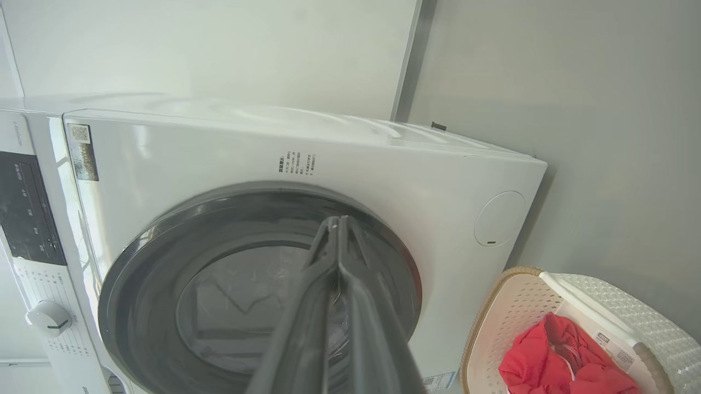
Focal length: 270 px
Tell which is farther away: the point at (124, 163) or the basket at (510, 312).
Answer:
Farther: the basket at (510, 312)
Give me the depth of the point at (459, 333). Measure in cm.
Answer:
Maybe 59.1 cm.
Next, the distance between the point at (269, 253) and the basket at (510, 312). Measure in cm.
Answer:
39.3 cm or so.
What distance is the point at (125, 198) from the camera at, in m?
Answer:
I'd estimate 0.334 m.
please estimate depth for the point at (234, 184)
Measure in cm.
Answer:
Depth: 35.1 cm.
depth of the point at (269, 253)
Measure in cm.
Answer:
I'd say 38.2 cm.
